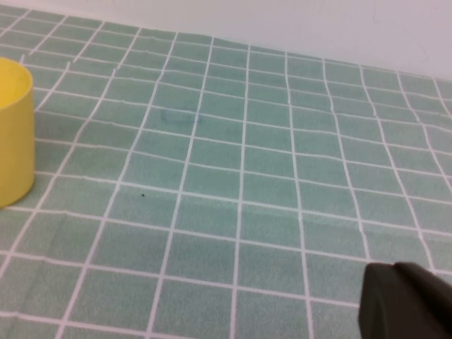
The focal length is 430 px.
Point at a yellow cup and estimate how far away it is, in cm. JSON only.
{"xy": [14, 135], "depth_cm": 26.9}
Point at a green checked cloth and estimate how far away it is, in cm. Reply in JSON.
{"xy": [233, 177], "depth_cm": 36.4}
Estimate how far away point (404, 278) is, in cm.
10.1
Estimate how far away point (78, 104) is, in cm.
41.3
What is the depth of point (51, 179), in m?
0.331
